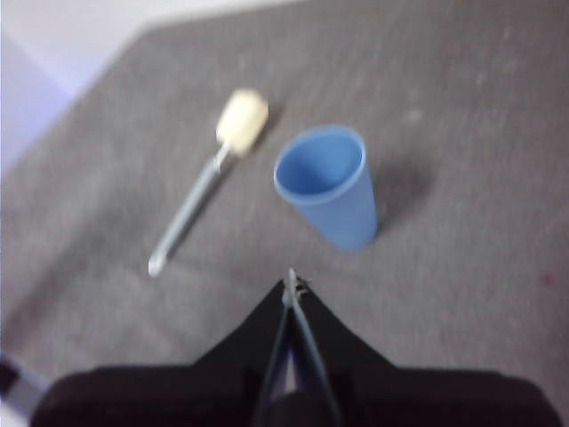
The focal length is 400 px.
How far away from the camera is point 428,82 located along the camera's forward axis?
504mm

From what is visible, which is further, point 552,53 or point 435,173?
point 552,53

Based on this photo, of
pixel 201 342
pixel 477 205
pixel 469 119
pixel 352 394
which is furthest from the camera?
pixel 469 119

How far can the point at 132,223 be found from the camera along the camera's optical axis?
563mm

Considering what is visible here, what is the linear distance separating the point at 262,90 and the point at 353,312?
402 mm

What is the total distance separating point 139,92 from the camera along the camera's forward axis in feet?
2.594

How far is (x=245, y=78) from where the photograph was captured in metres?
0.673

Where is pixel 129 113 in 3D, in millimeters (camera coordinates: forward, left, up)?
(751, 303, 185)

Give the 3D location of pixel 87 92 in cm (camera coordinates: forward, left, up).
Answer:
(88.5, 44.8, 26.4)

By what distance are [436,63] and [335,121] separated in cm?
14.7

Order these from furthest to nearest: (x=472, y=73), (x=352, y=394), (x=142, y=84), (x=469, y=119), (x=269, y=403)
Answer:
1. (x=142, y=84)
2. (x=472, y=73)
3. (x=469, y=119)
4. (x=269, y=403)
5. (x=352, y=394)

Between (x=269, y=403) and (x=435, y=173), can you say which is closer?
(x=269, y=403)

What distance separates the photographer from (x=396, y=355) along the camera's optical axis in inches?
13.27

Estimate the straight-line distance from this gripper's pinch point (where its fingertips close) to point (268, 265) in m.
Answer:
0.307

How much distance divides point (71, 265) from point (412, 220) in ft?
1.509

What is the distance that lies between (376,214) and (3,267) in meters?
0.578

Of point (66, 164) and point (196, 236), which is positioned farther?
point (66, 164)

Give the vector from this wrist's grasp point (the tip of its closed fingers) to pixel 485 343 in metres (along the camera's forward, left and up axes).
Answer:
(0.183, -0.153, -0.078)

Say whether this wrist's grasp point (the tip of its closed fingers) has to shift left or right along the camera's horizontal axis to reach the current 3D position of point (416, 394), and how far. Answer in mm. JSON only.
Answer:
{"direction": "right", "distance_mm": 17}

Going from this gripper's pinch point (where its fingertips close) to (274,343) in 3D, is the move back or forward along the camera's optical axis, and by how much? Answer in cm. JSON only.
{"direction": "back", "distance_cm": 4.3}

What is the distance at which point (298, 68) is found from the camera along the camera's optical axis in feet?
2.074

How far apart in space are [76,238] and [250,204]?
11.19 inches

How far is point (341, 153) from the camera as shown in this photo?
0.368m

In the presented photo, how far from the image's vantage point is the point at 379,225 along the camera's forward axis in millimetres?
415

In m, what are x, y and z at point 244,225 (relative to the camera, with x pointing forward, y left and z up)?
(0.485, 0.058, -0.016)

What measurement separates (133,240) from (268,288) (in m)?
0.228

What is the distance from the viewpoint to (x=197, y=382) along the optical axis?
55mm
